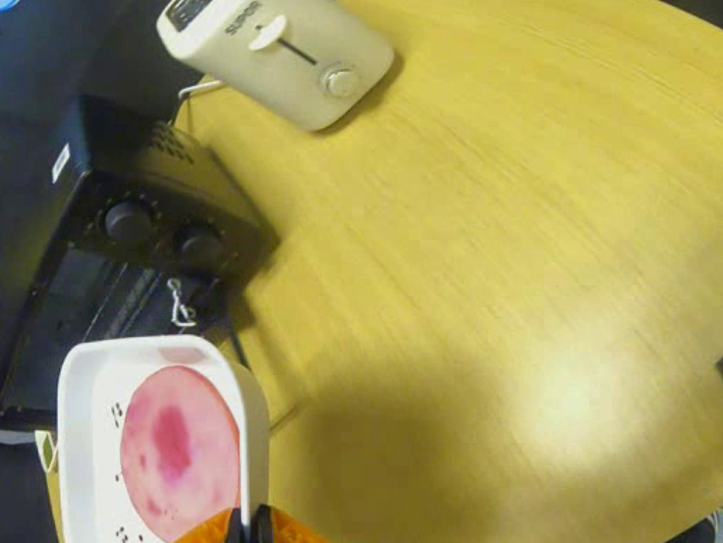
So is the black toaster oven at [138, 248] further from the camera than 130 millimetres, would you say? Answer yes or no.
yes
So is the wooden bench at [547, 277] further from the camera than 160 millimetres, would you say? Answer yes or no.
yes
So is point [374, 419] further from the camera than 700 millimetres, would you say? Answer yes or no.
no
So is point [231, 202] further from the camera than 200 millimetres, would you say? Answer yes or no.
yes
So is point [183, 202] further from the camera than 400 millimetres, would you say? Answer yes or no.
no
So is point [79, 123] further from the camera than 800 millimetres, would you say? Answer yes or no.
no
